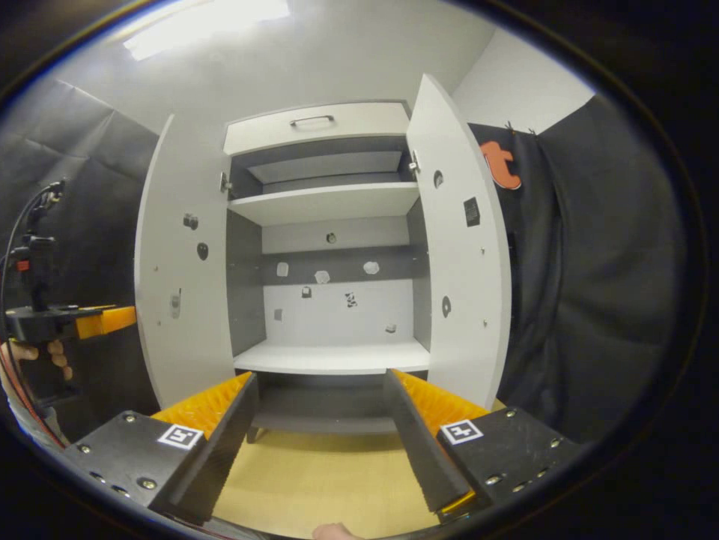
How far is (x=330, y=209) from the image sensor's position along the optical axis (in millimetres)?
550

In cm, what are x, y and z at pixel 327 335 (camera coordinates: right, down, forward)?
(-8.8, 21.3, 62.4)

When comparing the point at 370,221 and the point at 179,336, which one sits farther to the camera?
the point at 370,221

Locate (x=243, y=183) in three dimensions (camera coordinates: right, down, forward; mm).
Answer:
(-277, -258, 477)

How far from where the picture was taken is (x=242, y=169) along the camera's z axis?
46.2 cm

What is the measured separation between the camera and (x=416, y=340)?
57.7cm

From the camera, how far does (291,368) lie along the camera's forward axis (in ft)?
1.306

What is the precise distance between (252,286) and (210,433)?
21.89 inches

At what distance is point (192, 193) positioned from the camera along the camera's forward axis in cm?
28.1

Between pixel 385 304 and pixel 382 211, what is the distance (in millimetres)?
286

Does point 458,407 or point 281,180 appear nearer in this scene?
point 458,407

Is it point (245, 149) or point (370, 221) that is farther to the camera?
point (370, 221)

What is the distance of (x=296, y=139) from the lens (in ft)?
1.282

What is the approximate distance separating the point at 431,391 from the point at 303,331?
57.0 centimetres

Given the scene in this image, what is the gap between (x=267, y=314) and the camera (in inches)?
24.58

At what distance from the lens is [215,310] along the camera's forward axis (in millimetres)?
352

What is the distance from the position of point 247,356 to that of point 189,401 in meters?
0.437

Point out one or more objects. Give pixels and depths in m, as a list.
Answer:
- shoe cabinet [324, 247]: 0.638 m
